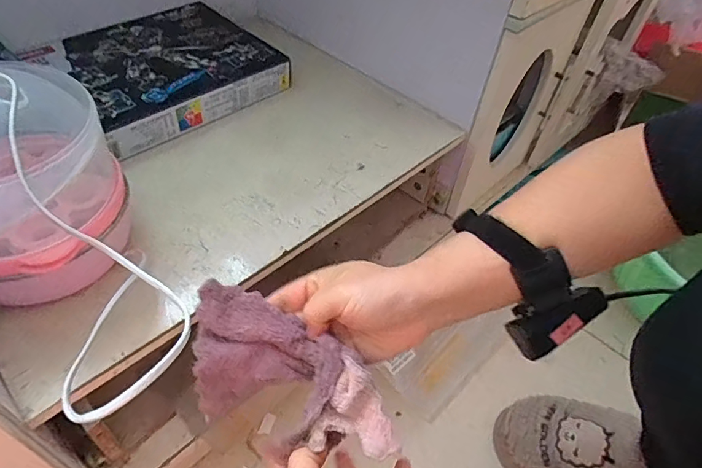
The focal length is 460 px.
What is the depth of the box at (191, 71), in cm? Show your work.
Edge pixels: (104, 131), (284, 54)
True size ≈ 25.8 cm
Apparent size = √((284 - 104)² + (131 - 54)²) = 196 px
Distance from the camera = focal length × true size / apparent size = 460 × 25.8 / 196 = 60.6 cm
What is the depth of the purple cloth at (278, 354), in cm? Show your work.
Edge pixels: (193, 341), (392, 428)
True size ≈ 15.8 cm
Apparent size = √((392 - 193)² + (428 - 341)²) = 217 px
Distance from the camera = focal length × true size / apparent size = 460 × 15.8 / 217 = 33.5 cm
